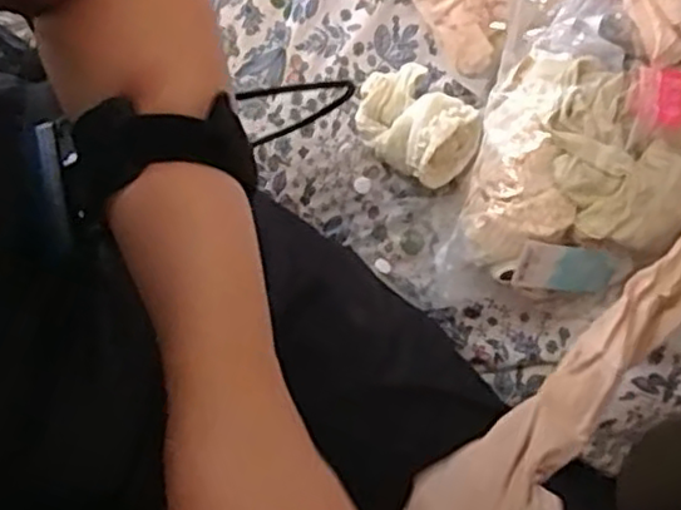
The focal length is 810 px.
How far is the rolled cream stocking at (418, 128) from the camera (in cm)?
56.6
